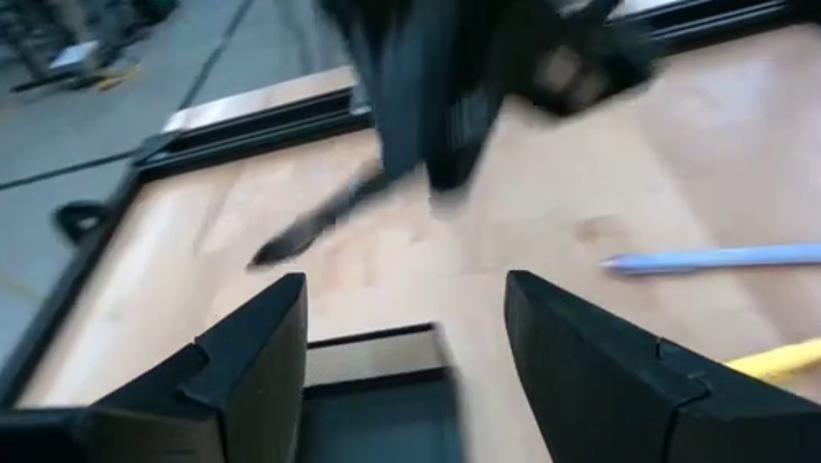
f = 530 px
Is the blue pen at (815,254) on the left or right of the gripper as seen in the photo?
That's right.
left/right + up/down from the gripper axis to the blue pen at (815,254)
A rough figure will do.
It's 10 inches right and 3 inches down in the gripper's frame.
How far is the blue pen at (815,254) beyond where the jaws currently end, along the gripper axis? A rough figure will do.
Around 7 inches forward.
